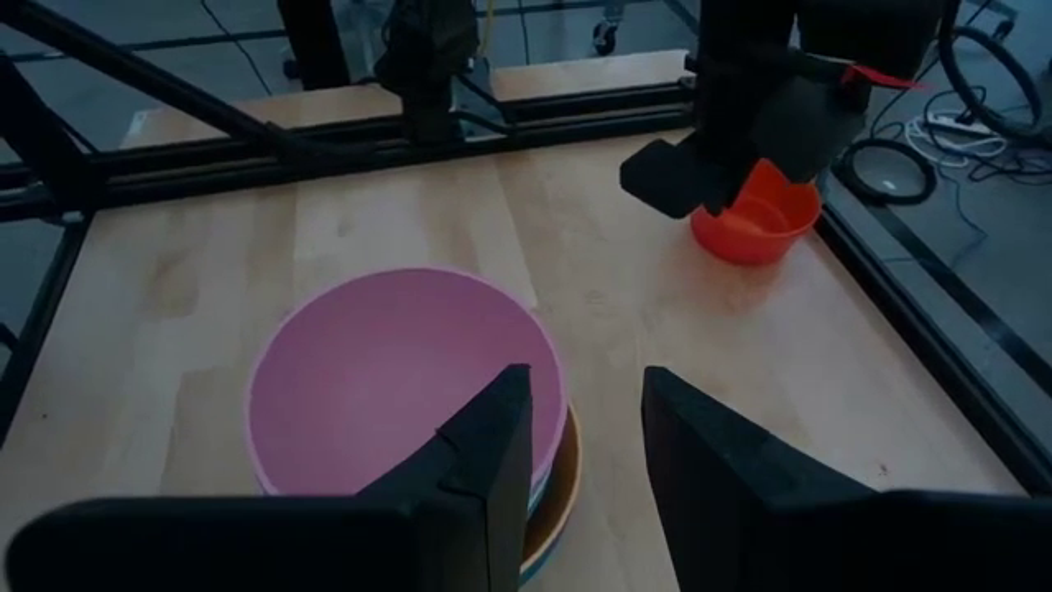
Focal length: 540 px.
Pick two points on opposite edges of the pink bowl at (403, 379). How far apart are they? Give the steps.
True size ≈ 14.9 cm
Edges: (252, 381), (564, 381)
Size in the image = 564 − 252 = 312 px
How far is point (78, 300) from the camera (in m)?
0.48
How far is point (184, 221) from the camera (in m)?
0.55
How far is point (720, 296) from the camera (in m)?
0.49
